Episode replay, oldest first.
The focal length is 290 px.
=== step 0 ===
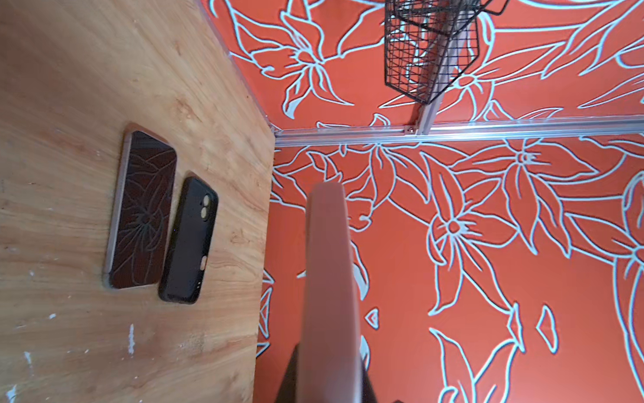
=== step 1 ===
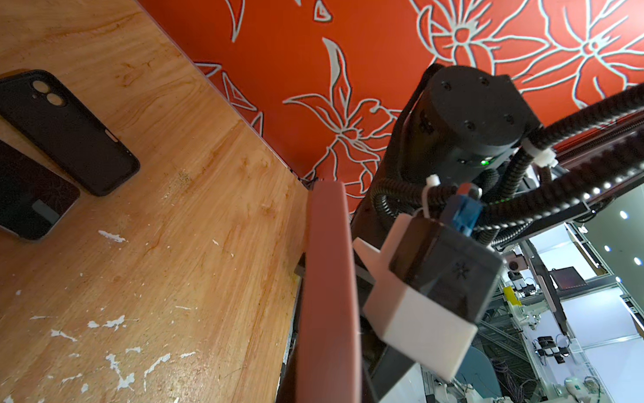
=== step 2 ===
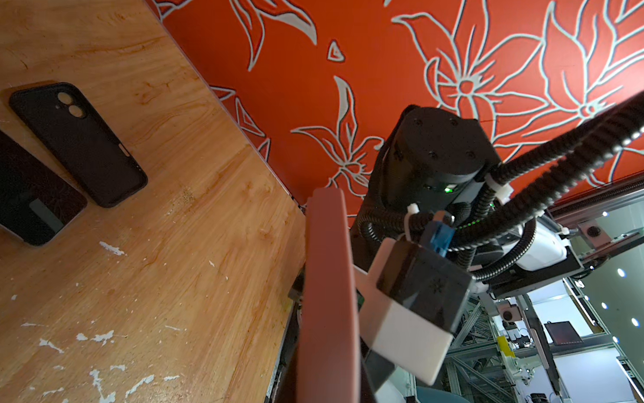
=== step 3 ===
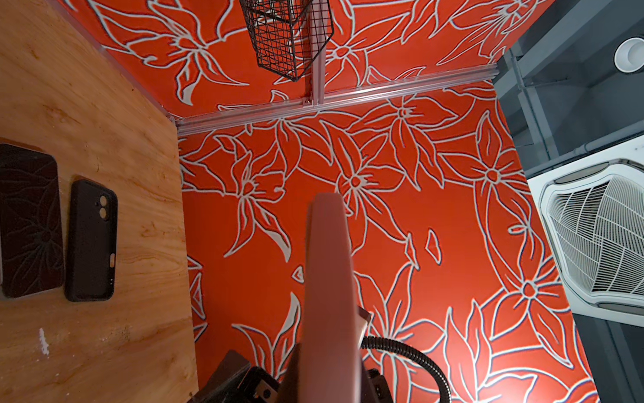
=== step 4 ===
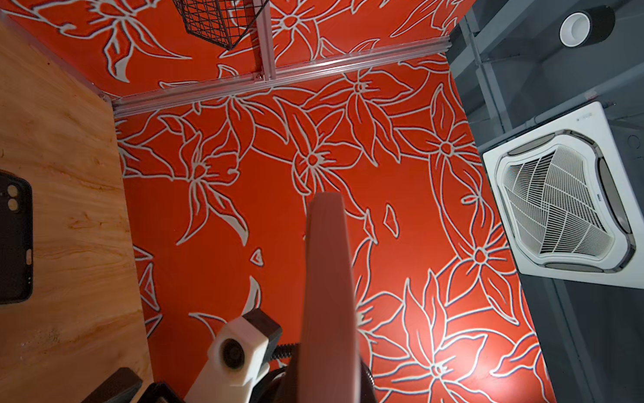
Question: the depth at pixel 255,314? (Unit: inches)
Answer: 9.3

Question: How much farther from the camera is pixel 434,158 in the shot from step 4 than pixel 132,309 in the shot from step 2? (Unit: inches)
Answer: 19.3

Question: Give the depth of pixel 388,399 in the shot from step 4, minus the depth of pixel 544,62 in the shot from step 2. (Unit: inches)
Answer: 7.2

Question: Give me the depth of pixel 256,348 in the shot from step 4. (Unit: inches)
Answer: 8.1

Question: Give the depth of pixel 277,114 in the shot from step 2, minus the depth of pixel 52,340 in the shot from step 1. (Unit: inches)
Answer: 17.4

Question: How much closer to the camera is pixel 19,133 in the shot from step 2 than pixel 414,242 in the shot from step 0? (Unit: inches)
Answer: 16.4

